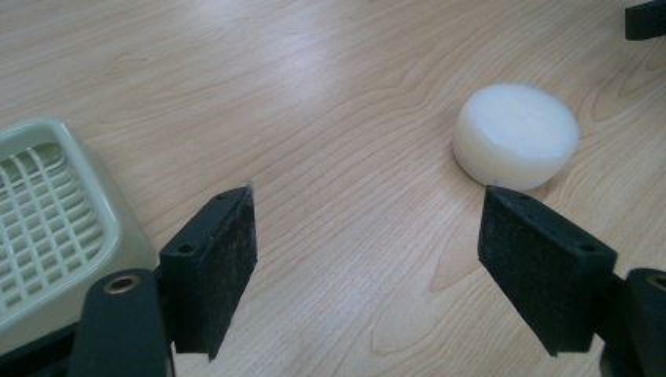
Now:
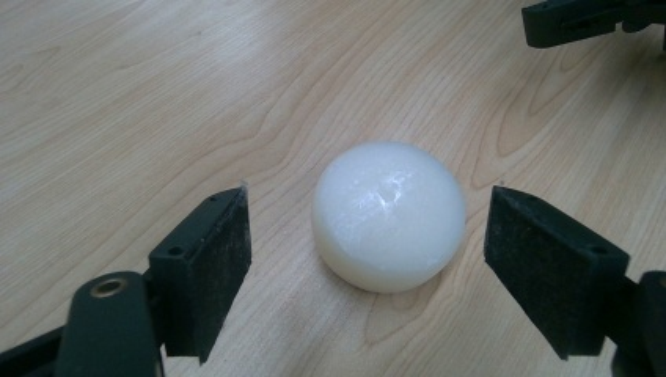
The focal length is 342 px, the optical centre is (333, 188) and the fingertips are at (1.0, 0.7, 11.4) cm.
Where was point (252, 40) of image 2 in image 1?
[390, 26]
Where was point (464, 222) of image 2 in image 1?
[578, 137]
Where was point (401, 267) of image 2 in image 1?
[533, 154]
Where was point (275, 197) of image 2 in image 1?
[417, 125]
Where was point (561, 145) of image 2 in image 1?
[648, 118]
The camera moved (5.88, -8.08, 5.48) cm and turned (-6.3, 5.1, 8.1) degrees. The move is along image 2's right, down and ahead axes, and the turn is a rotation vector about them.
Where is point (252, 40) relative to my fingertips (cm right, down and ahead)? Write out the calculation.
Match in image 1: (390, 26)
Lens distortion: small
Corrected for the turn = (390, 26) rotated by (6.3, -5.1, -8.1) degrees = (334, -26)
Shift in x = 334 - 252 = 82 px
Pixels from centre = 334 - 333 = 1 px
Depth = (focal length * move right - pixels from centre * move ahead) / shift = (342 * 5.88 - 1 * 5.48) / 82 = (2010.96 - 5.48) / 82 = 2005.48 / 82 = 24.5 cm
Right of the camera = (x - centre x) * depth / focal length = (252 - 333) * 24.5 / 342 = -5.8 cm
Down from the camera = (y - centre y) * depth / focal length = (40 - 188) * 24.5 / 342 = -10.6 cm
Offset = (right, down, depth) - fingertips = (-5.8, -10.6, 24.5) - (1.0, 0.7, 11.4) = (-6.8, -11.3, 13.1) cm
Between the fingers? no
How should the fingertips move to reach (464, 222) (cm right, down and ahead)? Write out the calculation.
Match in image 1: (578, 137)
Lens distortion: small
Corrected for the turn = (578, 137) rotated by (6.3, -5.1, -8.1) degrees = (529, 71)
Shift in y = 71 - 222 = -151 px
Pixels from centre = 71 - 188 = -117 px
Depth = (focal length * move down - pixels from centre * move ahead) / shift = (342 * (-8.08) - (-117) * 5.48) / (-151) = (-2763.36 - (-641.16)) / (-151) = -2122.2 / (-151) = 14.1 cm
Right of the camera = (x - centre x) * depth / focal length = (464 - 333) * 14.1 / 342 = 5.4 cm
Down from the camera = (y - centre y) * depth / focal length = (222 - 188) * 14.1 / 342 = 1.4 cm
Offset = (right, down, depth) - fingertips = (5.4, 1.4, 14.1) - (1.0, 0.7, 11.4) = (4.4, 0.7, 2.7) cm
Between the fingers? no
